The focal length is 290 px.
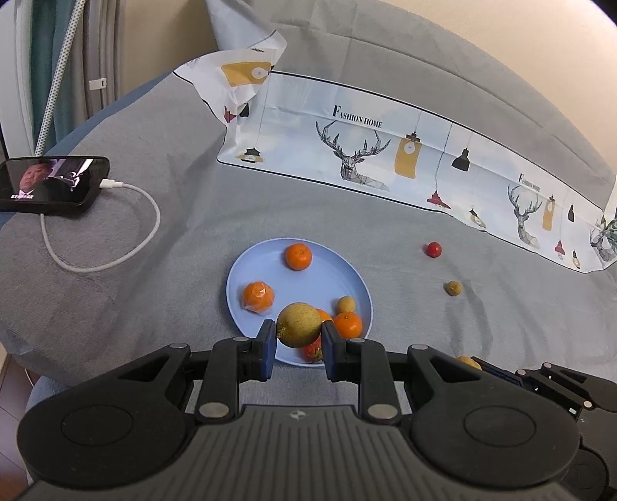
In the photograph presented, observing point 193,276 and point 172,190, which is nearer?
point 172,190

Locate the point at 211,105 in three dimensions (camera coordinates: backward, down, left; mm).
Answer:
(-457, -280, 163)

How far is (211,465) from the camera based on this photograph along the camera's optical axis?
4.2 cm

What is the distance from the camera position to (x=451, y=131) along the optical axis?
629mm

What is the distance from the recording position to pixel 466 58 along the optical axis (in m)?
0.510

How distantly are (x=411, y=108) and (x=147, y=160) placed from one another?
611 millimetres

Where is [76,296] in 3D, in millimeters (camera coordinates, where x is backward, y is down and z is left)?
(-174, 31, 176)

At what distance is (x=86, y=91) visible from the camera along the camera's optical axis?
512mm

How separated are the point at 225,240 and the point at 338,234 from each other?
0.652 ft

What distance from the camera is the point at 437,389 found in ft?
0.215

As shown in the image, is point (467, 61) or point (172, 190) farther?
point (467, 61)

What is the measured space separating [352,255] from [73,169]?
0.421 metres

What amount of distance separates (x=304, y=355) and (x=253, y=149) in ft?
1.583

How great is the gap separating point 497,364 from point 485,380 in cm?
45.3

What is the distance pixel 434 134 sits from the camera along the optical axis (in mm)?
640

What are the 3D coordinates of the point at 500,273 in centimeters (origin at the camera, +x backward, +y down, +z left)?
(-55.5, 3.6, -46.8)

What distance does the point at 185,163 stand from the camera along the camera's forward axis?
356 mm

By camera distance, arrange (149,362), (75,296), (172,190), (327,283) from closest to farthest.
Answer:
1. (149,362)
2. (75,296)
3. (172,190)
4. (327,283)

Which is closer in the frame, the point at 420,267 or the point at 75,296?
the point at 75,296

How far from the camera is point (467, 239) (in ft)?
1.981

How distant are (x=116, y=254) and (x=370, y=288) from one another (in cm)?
35.7

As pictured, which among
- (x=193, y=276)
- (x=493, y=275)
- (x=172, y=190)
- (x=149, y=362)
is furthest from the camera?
(x=493, y=275)

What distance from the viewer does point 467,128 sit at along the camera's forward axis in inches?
24.37
